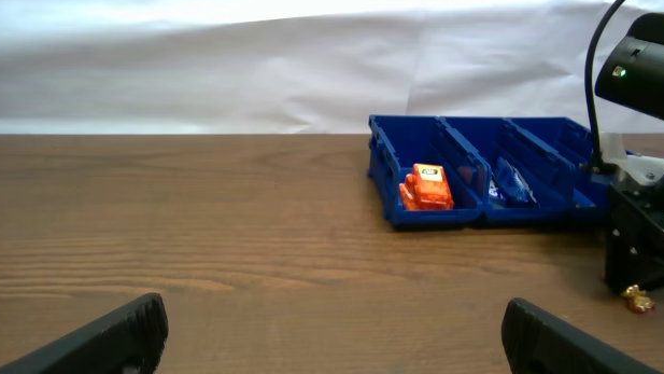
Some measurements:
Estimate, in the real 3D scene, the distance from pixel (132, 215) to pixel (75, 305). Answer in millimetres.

Close to 130 millimetres.

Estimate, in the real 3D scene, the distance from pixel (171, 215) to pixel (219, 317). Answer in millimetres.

Close to 167 millimetres.

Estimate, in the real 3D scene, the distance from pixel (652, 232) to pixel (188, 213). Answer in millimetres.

Close to 436 millimetres.

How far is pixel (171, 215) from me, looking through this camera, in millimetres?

Approximately 406 millimetres.

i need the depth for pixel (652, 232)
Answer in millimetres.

Approximately 262 millimetres.

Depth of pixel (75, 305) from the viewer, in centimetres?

The depth is 29.3 centimetres.

